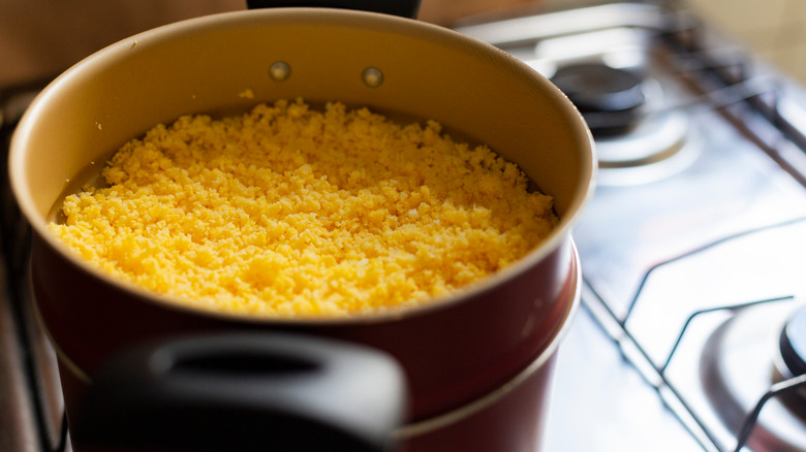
| distance from the point at (672, 214) to the burner cap at (602, 95) (inches) | 3.5 |
| distance from the point at (322, 354) to the point at (623, 354) (inches) | 10.5 |
| the burner cap at (602, 95) vs the point at (322, 354) farther | burner cap at (602, 95) |
| depth reading for the point at (272, 115) (inches) | 22.0 |
| the point at (672, 214) distance to camera (inches) | 25.5 |
| the point at (623, 354) z-depth (inches) | 22.7 |
